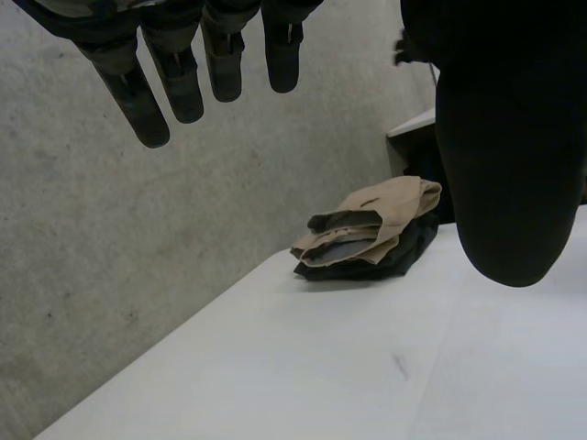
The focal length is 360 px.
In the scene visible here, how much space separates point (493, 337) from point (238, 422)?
293 mm

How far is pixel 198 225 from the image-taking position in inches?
32.64

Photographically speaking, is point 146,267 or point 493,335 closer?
point 493,335

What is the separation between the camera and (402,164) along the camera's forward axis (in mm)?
1847

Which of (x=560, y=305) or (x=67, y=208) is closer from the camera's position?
(x=560, y=305)

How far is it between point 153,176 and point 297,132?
0.561 m

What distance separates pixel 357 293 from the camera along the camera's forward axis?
584mm

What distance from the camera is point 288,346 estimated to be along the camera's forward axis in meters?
0.508

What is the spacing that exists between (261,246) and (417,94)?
1.725m

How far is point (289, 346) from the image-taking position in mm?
507

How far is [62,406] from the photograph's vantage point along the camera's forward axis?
0.576 m

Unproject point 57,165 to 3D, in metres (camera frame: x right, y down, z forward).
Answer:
(-0.412, -0.100, 0.621)

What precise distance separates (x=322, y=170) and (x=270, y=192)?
0.300 metres

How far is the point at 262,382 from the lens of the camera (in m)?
0.451

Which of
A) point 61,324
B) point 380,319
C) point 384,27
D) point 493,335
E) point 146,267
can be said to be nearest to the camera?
point 493,335

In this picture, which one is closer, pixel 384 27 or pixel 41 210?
pixel 41 210

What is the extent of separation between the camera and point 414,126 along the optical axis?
1636mm

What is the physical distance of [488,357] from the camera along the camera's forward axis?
0.356 metres

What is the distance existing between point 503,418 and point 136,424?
430 millimetres

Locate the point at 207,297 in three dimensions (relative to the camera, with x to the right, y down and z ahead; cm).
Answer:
(-19.7, 17.0, 82.0)

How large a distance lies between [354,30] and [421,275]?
1459mm

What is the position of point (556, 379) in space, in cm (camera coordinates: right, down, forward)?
(22.4, 13.4, 30.5)

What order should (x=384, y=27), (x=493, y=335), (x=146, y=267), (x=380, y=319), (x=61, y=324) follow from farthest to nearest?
(x=384, y=27) → (x=146, y=267) → (x=61, y=324) → (x=380, y=319) → (x=493, y=335)
